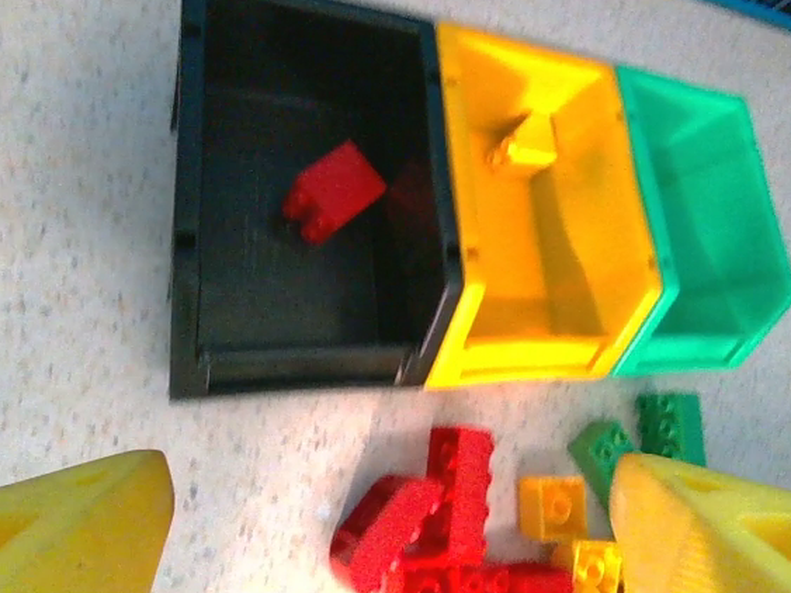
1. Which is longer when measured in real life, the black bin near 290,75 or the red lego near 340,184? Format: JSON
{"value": "black bin"}
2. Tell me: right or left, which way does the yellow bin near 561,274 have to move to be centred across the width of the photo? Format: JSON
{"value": "left"}
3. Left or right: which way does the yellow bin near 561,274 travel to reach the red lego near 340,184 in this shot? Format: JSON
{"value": "left"}
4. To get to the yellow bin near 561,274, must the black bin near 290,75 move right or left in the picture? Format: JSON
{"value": "right"}
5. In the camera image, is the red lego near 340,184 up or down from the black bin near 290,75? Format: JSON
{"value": "down"}
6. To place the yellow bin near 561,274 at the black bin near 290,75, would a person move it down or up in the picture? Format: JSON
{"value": "up"}
